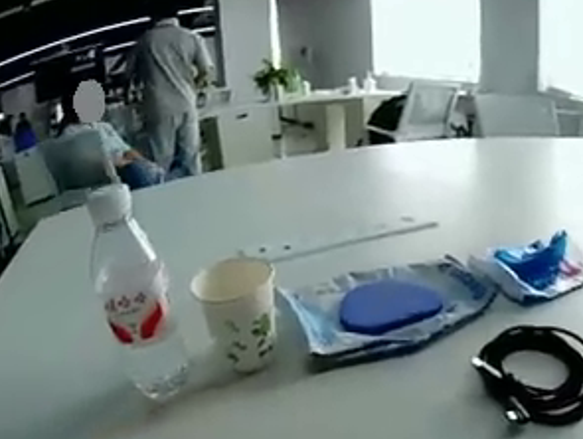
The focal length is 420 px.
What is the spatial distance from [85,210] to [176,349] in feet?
2.552

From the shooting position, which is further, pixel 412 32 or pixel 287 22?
pixel 287 22

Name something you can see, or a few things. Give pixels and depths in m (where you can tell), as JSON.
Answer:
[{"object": "coiled black cable", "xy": [540, 374]}, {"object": "long pale strip", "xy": [327, 240], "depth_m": 0.586}, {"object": "paper cup", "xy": [240, 313], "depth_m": 0.311}, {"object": "clear water bottle", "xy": [133, 301]}, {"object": "smaller blue packet", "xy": [532, 267], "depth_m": 0.425}, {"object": "clear bag", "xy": [459, 291]}]

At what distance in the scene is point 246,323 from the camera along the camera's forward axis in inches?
12.48

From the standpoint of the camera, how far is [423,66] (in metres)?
3.765

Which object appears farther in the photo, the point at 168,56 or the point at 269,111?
the point at 269,111

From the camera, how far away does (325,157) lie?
1.104 m

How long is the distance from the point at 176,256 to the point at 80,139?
1513 millimetres

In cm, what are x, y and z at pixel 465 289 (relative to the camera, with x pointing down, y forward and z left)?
(6.9, 40.6, -18.1)

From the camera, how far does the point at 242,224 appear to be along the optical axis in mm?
686

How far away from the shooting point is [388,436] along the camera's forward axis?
256 millimetres

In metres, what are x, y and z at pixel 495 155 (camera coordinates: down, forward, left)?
(-0.202, 1.065, -0.555)

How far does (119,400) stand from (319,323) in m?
0.198

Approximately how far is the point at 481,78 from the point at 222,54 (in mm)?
3634

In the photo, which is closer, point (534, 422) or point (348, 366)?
point (534, 422)

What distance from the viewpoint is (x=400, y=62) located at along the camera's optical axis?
4105 millimetres

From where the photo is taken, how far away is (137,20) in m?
5.338

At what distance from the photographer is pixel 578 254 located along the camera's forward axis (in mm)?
479
